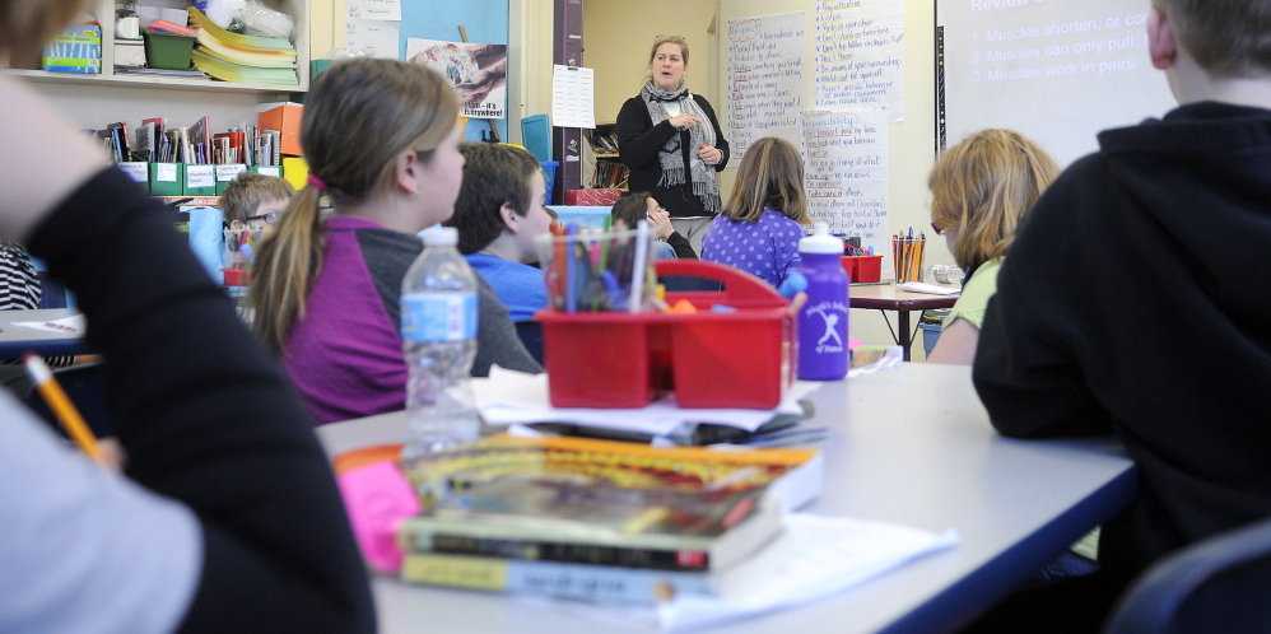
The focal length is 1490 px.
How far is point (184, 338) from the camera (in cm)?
88.1
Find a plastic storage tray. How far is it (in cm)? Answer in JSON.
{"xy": [675, 346], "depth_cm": 135.7}
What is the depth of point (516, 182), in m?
2.624
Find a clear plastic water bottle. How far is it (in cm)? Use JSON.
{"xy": [440, 346], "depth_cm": 139.0}
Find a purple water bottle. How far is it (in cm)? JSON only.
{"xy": [823, 308], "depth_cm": 175.6}
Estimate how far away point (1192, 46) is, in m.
1.370
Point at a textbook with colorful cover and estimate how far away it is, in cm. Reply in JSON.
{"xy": [597, 512], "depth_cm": 101.5}
